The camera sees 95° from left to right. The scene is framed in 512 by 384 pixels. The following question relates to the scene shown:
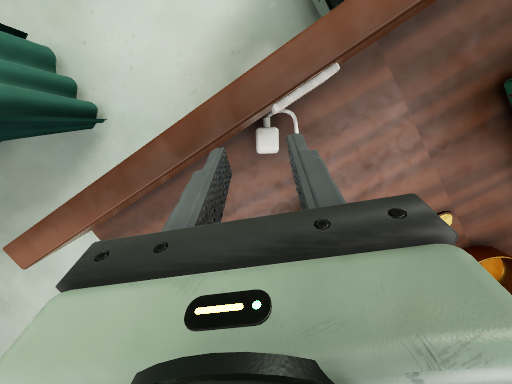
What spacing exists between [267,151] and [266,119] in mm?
49

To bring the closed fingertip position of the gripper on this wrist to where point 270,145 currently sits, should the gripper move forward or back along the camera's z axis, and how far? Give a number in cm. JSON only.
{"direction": "forward", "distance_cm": 18.1}

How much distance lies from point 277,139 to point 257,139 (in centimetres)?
3.1

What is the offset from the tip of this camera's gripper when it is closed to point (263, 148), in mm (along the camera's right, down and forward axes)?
(10, -39, 182)

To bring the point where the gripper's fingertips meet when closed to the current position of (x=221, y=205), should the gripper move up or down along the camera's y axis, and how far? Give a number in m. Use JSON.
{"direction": "down", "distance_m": 0.037}

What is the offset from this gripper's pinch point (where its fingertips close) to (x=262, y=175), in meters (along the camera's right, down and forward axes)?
(0.010, -0.001, 0.239)

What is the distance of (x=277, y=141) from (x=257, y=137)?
32mm

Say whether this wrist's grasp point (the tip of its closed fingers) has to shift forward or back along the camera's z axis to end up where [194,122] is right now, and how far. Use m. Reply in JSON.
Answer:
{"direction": "forward", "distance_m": 0.079}

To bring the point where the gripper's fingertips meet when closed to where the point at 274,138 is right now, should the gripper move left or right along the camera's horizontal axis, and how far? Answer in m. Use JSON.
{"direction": "right", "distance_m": 0.027}

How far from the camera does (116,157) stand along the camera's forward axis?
1.31 metres

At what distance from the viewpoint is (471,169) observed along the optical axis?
399 millimetres

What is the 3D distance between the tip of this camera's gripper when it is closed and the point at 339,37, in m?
0.15

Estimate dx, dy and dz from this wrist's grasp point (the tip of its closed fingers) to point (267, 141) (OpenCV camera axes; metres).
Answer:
(0.016, -0.050, 0.180)

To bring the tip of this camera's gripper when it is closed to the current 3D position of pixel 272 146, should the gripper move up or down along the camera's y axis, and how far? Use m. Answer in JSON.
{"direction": "up", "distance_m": 0.042}

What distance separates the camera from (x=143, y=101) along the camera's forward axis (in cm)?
122.0

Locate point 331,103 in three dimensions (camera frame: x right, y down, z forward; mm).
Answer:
(123, -144, 383)

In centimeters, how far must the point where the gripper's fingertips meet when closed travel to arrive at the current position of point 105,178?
21.3

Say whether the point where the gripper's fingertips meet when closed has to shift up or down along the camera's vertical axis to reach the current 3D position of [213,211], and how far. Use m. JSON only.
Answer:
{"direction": "down", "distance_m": 0.039}

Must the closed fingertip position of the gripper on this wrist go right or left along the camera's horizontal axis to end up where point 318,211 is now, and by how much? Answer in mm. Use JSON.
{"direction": "right", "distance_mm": 18}

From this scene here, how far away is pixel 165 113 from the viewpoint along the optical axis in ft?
4.03
